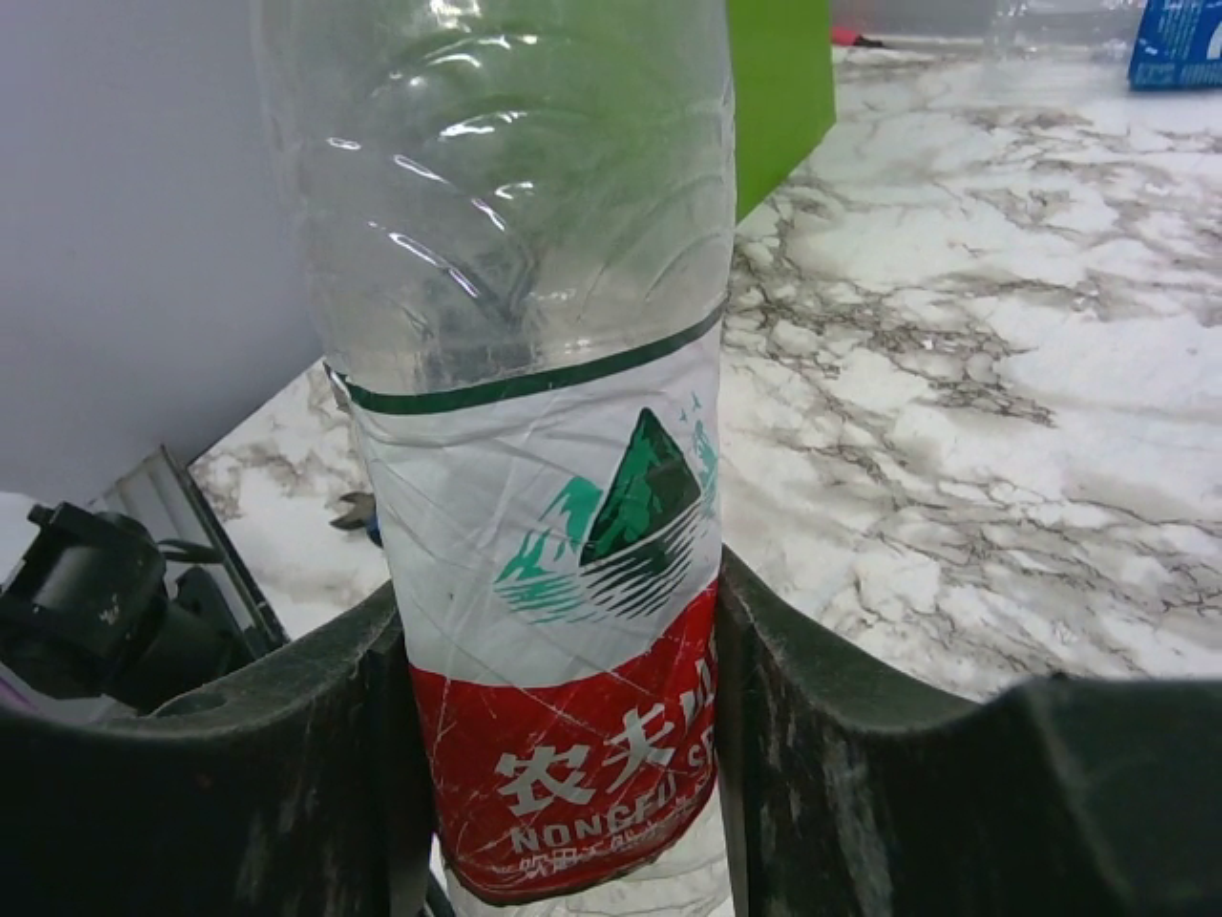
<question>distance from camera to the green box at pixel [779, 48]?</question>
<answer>Looks like 54.1 centimetres.</answer>
